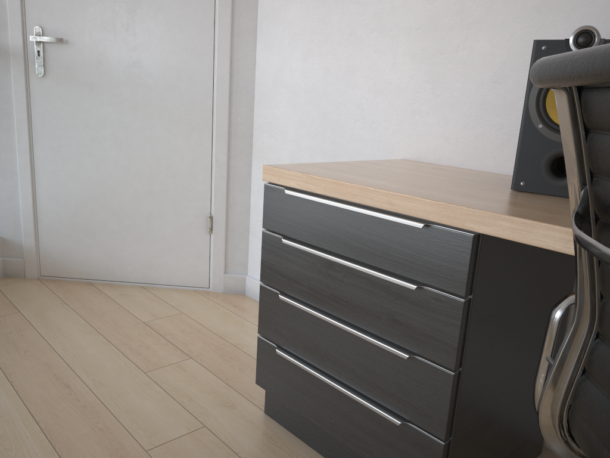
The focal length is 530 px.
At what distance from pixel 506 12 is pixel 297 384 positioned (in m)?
1.17

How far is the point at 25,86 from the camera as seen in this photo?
235 centimetres

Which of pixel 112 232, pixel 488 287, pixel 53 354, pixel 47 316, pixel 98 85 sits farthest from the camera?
pixel 112 232

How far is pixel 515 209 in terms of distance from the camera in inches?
38.2

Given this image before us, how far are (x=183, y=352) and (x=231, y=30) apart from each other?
4.44ft

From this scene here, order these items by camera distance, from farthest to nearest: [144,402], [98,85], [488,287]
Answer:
[98,85] > [144,402] > [488,287]

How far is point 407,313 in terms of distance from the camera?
1.09 meters

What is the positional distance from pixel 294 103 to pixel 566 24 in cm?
106

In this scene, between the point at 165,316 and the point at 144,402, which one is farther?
the point at 165,316

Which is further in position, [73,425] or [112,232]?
[112,232]

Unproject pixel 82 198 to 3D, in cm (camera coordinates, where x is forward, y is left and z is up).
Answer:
(247, 104, 14)

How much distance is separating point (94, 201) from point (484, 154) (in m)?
1.77

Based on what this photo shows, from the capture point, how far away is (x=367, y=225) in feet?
3.76

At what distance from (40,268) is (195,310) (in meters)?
0.87

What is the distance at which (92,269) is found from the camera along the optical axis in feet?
8.37

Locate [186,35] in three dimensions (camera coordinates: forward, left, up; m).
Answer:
(2.28, 0.51, 0.84)

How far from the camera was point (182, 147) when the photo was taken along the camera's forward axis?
240 cm

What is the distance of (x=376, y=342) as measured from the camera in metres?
1.15

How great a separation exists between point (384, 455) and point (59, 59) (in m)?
2.11

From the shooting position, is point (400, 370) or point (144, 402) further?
point (144, 402)

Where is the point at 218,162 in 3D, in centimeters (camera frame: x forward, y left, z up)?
(240, 39, 30)

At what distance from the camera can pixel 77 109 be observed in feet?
7.79

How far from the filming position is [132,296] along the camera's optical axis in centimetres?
242
